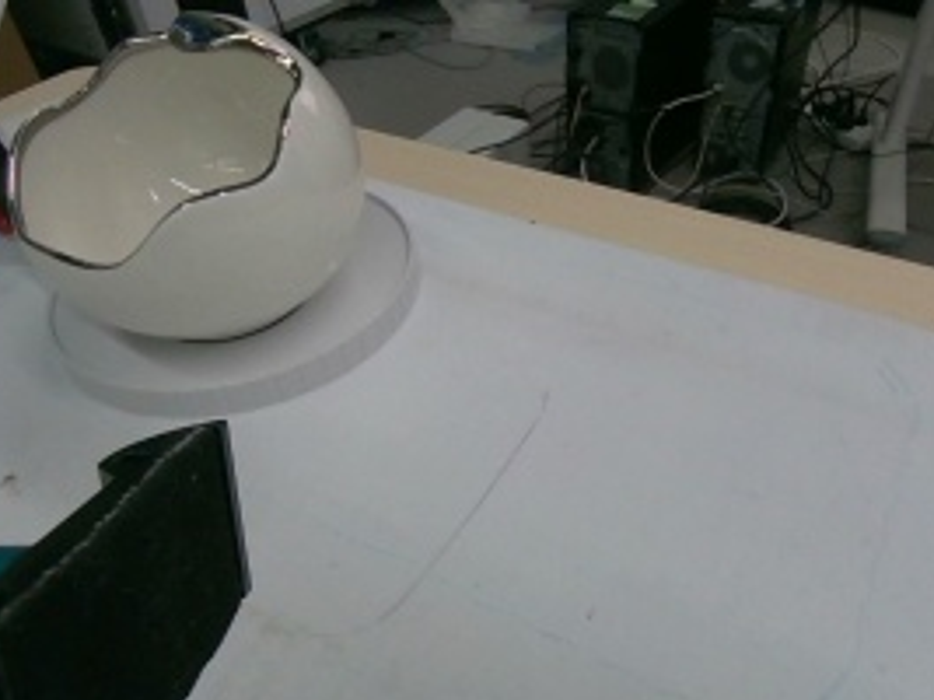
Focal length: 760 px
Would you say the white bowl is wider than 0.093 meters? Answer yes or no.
Yes.
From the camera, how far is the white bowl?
0.347 meters.
